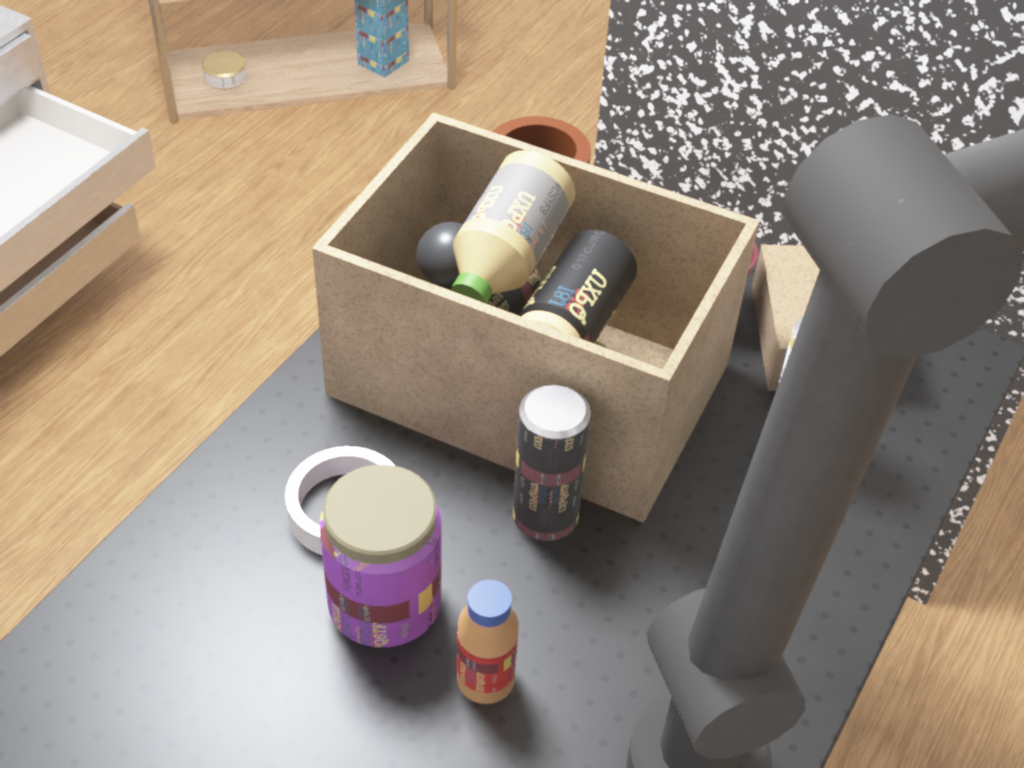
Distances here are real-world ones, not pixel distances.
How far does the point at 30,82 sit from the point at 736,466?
1398mm

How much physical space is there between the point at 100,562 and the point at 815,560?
1.923 ft

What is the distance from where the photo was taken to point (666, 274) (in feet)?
3.923

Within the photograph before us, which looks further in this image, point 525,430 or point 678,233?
point 678,233

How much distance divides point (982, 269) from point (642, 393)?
0.449 meters

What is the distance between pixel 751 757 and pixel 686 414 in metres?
0.295

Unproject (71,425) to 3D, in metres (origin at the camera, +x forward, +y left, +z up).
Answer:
(2.101, 0.669, -0.063)

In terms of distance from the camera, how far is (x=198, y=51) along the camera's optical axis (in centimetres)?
275.1

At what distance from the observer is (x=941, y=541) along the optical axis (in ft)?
6.040

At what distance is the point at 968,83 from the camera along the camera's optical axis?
4.601ft

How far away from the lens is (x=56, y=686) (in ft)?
3.287

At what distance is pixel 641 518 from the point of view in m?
1.120

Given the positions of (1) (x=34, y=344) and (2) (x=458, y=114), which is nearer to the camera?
(1) (x=34, y=344)

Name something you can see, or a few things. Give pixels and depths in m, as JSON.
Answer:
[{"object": "jar", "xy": [584, 286], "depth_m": 1.102}]

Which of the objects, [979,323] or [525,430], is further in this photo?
[525,430]

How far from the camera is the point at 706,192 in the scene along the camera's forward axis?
1.676 meters

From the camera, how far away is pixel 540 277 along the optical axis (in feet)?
4.161

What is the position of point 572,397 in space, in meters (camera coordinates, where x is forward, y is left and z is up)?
(1.032, -0.045, -0.010)
